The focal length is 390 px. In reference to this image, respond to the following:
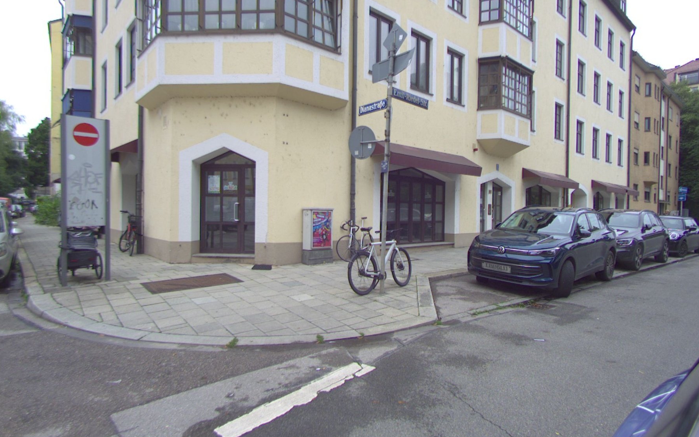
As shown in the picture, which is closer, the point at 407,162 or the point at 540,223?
the point at 540,223

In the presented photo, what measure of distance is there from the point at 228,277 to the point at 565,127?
20333 mm

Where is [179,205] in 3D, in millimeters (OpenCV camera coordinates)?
(-4072, -286, 9150)

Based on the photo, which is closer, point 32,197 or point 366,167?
point 32,197

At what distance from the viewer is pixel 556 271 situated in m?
7.12

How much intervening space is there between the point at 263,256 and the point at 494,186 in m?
11.3

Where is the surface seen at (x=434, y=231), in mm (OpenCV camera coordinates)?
(3029, 428, 14032)

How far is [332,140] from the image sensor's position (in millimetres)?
10124

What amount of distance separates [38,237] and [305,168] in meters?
14.0

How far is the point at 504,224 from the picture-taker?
896 cm

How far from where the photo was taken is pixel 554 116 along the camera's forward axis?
65.6 feet

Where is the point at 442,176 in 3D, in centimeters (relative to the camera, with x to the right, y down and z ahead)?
(332, -147, 1408)

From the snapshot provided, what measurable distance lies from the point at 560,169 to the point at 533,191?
2.58 meters

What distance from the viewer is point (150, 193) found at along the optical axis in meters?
10.5

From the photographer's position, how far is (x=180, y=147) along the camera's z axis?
9.12m

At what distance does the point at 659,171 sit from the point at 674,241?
26394mm

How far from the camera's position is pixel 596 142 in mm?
25197

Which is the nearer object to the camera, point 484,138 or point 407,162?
point 407,162

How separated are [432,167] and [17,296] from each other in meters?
10.1

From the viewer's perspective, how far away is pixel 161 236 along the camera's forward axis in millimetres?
9670

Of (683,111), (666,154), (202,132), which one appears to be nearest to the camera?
(202,132)

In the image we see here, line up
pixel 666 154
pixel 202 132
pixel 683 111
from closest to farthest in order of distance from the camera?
pixel 202 132 → pixel 666 154 → pixel 683 111

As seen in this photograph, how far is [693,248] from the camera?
1450 centimetres
